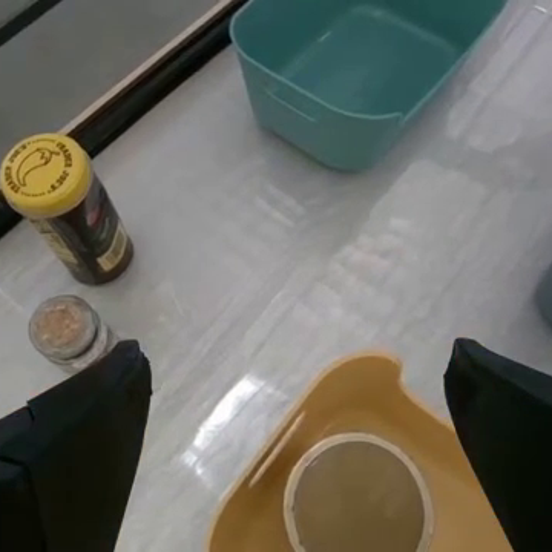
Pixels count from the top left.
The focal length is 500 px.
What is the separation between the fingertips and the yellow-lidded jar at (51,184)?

21.1 centimetres.

